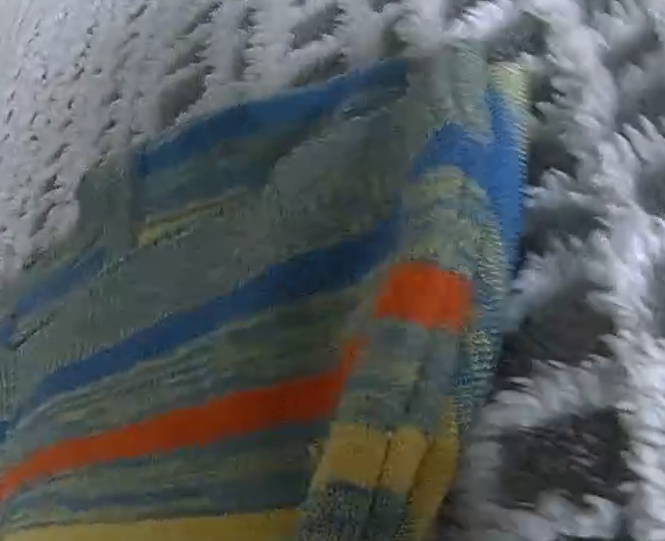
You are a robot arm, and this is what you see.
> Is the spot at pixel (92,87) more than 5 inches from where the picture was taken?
Yes
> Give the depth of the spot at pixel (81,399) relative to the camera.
6.9 inches
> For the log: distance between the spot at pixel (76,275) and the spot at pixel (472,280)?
6.1 inches
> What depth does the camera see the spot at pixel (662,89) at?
3.8 inches
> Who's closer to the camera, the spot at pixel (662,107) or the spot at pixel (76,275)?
The spot at pixel (662,107)
